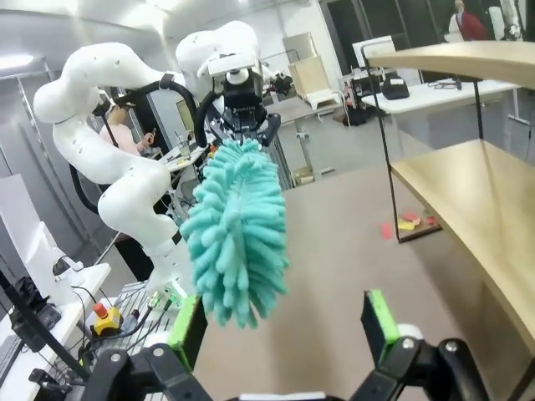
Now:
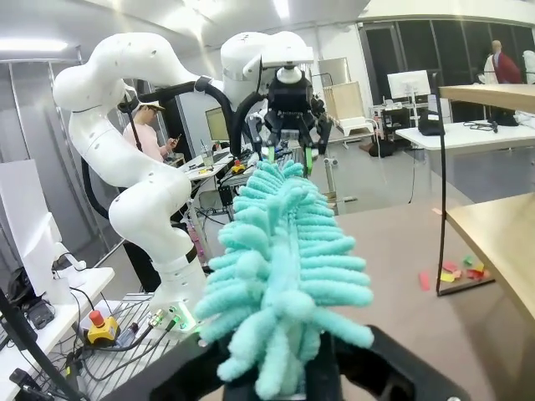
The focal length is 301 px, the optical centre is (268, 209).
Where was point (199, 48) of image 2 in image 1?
[161, 42]
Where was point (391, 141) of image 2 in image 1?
[363, 109]
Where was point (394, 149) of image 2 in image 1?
[368, 116]
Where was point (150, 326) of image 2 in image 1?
[150, 308]
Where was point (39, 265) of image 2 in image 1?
[41, 269]
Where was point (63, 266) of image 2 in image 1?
[62, 270]
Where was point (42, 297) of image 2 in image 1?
[47, 301]
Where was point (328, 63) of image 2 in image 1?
[293, 39]
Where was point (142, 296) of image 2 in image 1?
[138, 285]
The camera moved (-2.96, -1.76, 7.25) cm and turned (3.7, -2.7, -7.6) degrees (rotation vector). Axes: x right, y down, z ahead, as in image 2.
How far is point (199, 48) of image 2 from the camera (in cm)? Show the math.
Same point in image 1: (161, 42)
Lens distortion: too large to triangulate
Depth by eye ≈ 475.3 cm
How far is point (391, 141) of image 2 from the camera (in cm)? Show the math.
Same point in image 1: (363, 109)
Lens distortion: too large to triangulate
Depth by eye ≈ 459.0 cm
